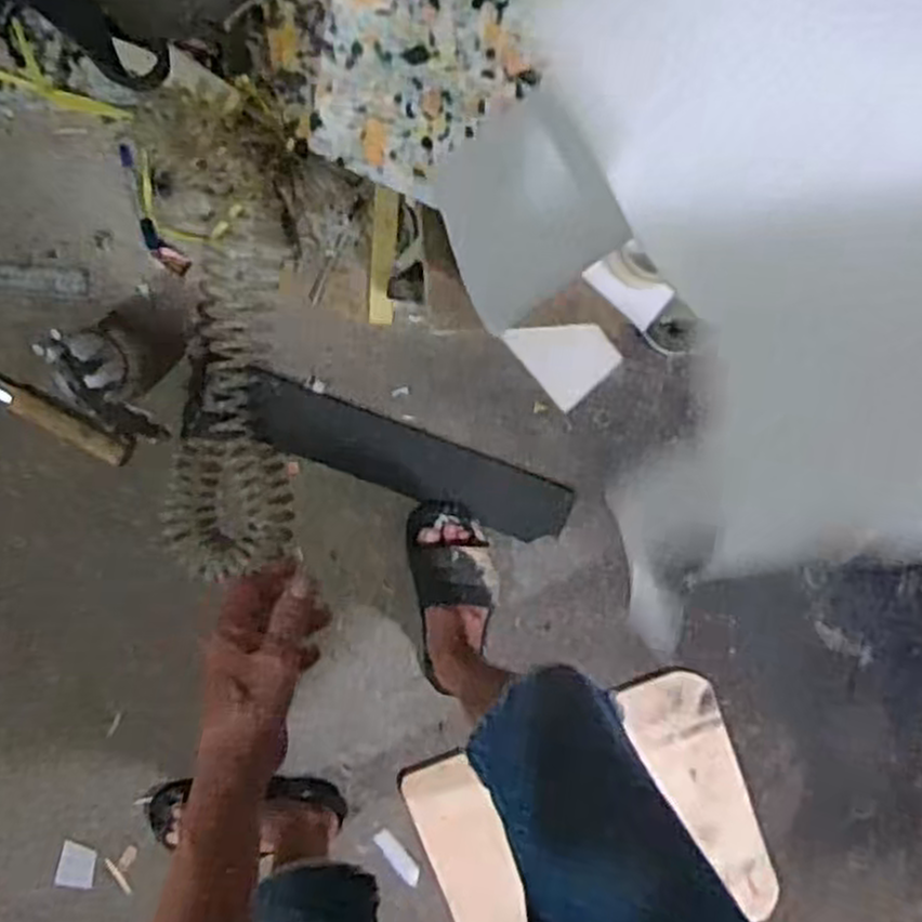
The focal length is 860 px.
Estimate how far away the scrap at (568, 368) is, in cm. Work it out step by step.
Opposite edges: (506, 330), (573, 409)
True span: about 14.0 cm
Apparent span = sqrt((573 - 506)^2 + (409 - 330)^2) = 104 px
Distance from the camera = focal length * true span / apparent span = 860 * 14.0 / 104 = 115.8 cm
